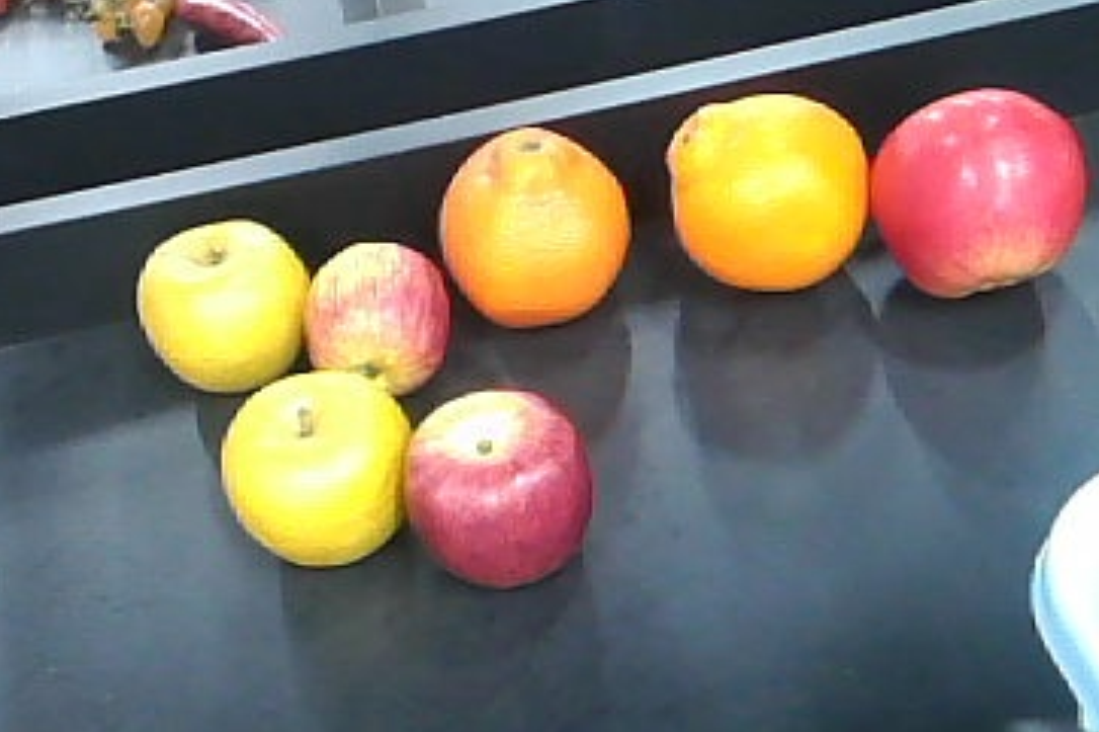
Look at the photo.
Operator: If the dark red apple were nudged toward the picture's centre line, which way would it travel, left or right?
[A] left [B] right
Robot: [A]
Operator: What sign is the dark red apple's horizontal offset from centre if leftward counts as positive, negative or positive?
[A] negative [B] positive
Robot: [A]
